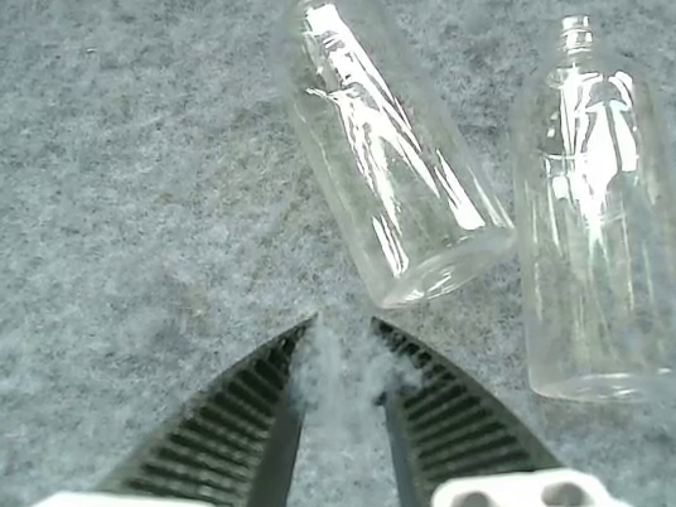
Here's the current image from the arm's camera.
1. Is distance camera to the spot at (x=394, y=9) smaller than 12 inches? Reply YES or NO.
YES
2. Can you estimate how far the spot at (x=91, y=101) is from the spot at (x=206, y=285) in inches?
3.2 inches
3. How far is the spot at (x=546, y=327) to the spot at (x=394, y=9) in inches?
5.0 inches
